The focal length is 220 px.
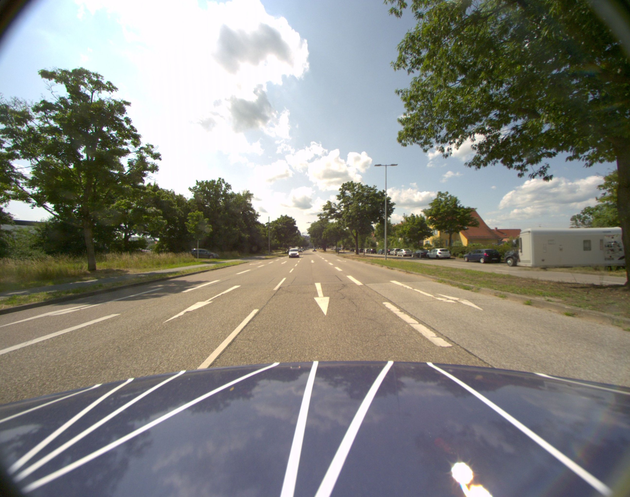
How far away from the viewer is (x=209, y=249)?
39696 mm

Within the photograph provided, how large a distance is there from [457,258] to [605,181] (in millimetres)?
16711

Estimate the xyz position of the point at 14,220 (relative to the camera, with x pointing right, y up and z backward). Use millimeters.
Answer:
(-24333, 2443, -17841)

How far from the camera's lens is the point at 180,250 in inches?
1602

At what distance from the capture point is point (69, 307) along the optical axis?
7314 mm

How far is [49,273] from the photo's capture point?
1200cm

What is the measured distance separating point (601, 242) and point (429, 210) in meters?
23.3

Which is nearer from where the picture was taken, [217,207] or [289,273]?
[289,273]

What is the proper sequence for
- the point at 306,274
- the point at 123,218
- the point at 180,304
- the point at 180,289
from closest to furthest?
the point at 180,304
the point at 180,289
the point at 306,274
the point at 123,218

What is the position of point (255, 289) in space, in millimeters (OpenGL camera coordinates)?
(-2586, -1666, -9451)

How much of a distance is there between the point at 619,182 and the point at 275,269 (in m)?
18.2

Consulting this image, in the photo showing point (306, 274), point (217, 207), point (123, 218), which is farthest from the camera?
point (217, 207)

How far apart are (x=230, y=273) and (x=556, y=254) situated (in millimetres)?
23685

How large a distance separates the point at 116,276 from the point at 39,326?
34.8 ft

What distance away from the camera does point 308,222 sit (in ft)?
183

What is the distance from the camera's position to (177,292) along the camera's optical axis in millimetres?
9600

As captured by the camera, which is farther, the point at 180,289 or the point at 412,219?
the point at 412,219

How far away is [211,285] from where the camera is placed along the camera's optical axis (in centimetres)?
1102

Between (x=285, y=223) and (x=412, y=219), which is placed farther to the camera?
(x=285, y=223)

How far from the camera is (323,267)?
19.4 metres

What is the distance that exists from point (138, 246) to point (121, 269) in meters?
20.0

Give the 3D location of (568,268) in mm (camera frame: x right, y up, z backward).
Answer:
(19174, -1295, -16842)

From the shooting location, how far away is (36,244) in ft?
77.2
